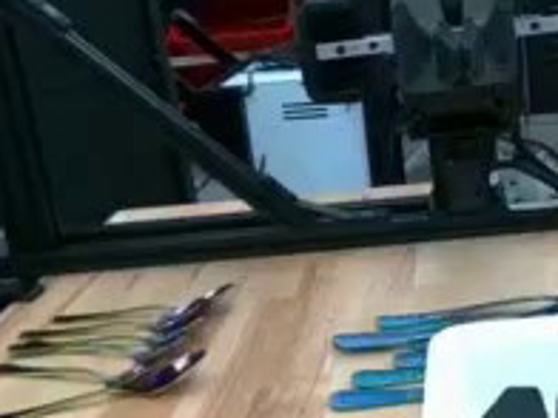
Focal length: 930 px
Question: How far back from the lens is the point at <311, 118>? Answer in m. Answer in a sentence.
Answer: In this image, the depth of the point at <311, 118> is roughly 2.223 m.

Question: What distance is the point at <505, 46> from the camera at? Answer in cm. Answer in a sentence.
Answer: The point at <505, 46> has a depth from the camera of 55.4 cm.

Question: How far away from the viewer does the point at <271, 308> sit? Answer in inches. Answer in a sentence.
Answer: Relative to the camera, the point at <271, 308> sits at a depth of 26.4 in.

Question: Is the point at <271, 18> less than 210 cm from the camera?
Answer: no

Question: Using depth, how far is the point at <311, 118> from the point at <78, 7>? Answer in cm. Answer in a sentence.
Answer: The 3D distance between the point at <311, 118> and the point at <78, 7> comes to 67.1 cm.

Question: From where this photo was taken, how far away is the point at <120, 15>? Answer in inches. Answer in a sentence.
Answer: The point at <120, 15> sits 71.4 in from the camera.

